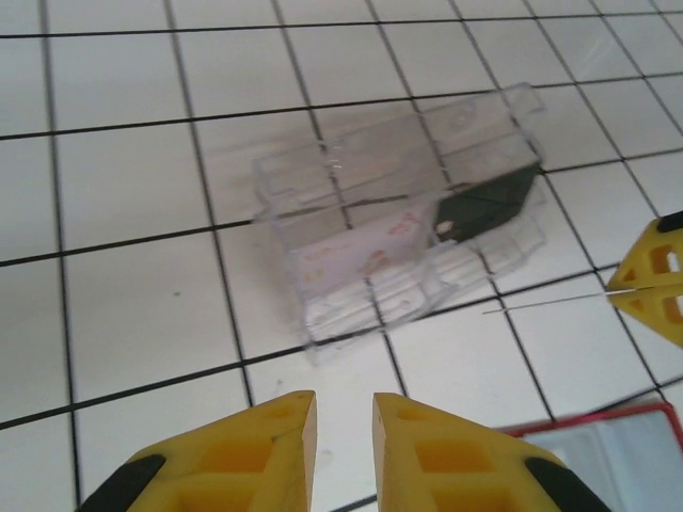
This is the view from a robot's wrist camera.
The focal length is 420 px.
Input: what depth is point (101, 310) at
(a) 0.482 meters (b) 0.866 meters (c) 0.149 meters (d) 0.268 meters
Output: d
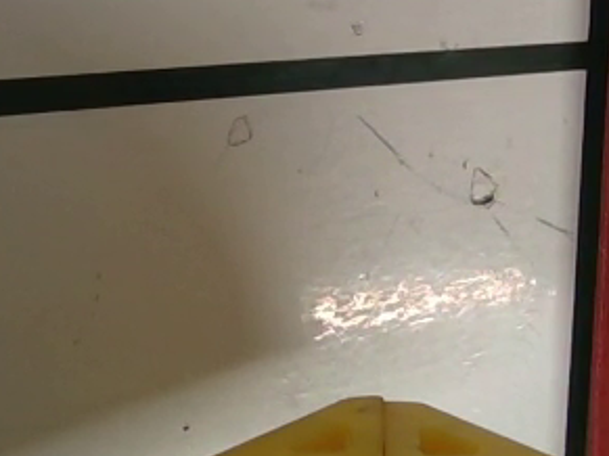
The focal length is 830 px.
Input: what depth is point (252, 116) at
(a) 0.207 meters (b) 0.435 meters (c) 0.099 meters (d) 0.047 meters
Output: c
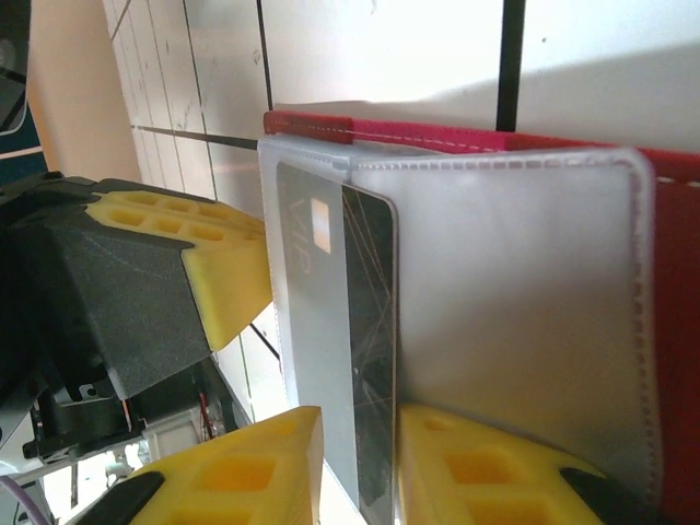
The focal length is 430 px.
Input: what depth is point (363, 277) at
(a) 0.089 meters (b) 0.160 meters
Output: a
